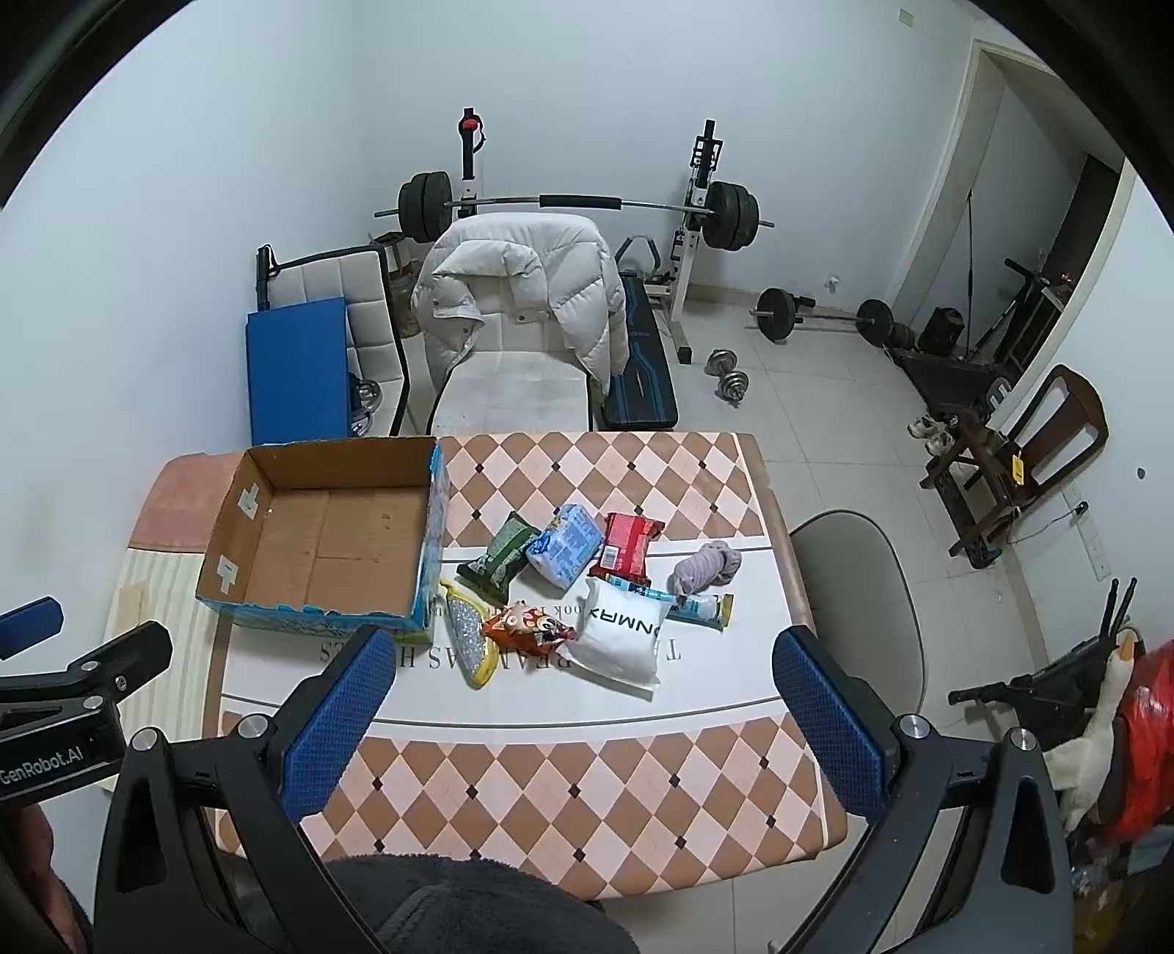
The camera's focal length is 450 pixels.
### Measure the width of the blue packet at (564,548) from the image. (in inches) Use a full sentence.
The span of the blue packet at (564,548) from edge to edge is 2.8 inches.

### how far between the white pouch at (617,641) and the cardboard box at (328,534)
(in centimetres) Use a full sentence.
Measured in 3D, the distance from the white pouch at (617,641) to the cardboard box at (328,534) is 44.8 centimetres.

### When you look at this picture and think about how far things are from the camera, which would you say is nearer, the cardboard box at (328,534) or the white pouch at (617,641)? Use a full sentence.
In the comparison between the cardboard box at (328,534) and the white pouch at (617,641), the closer to the camera is the white pouch.

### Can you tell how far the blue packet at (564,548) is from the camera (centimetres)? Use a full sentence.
The blue packet at (564,548) has a depth from the camera of 57.0 centimetres.

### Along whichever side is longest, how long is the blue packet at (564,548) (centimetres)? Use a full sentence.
A ruler laid along the blue packet at (564,548) would read about 9.9 centimetres.

